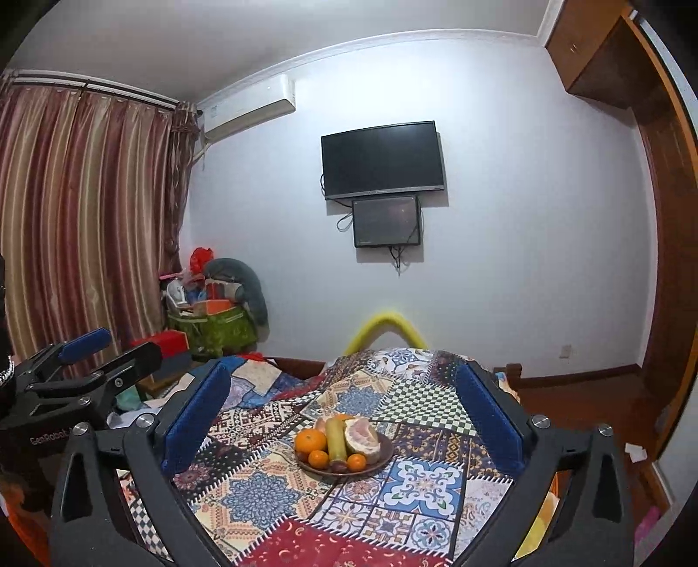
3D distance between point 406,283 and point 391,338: 0.36 m
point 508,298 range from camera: 1.39 m
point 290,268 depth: 1.82 m
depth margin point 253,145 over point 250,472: 1.39 m
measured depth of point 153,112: 1.49 m
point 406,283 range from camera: 1.59 m
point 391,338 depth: 1.66 m
